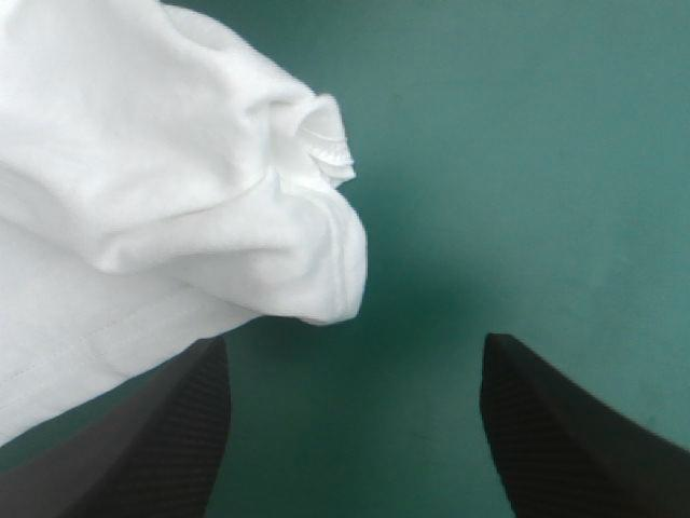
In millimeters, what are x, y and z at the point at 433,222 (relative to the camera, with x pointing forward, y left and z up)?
(168, -28, 4)

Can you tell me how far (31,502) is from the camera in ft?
0.205

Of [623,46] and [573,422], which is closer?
[573,422]

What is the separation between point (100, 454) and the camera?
0.075 m

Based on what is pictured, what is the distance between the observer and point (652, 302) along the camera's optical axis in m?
0.168

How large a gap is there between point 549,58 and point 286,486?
159 mm

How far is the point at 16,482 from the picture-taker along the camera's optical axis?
0.222ft

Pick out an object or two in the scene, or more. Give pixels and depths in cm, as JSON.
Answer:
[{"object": "T-shirt", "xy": [174, 162], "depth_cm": 14.1}]

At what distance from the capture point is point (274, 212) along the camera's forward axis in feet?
0.447

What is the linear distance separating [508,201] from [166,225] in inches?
4.01

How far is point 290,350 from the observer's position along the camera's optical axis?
6.80 inches

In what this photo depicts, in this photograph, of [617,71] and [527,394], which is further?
[617,71]

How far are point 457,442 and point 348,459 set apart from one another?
36 mm

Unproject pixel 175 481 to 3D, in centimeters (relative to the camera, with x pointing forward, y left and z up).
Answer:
(9.0, 2.8, -4.2)

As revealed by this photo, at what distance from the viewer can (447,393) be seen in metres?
0.172

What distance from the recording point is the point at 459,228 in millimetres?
168

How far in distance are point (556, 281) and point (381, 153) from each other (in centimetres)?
6.8

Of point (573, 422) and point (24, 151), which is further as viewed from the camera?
point (24, 151)
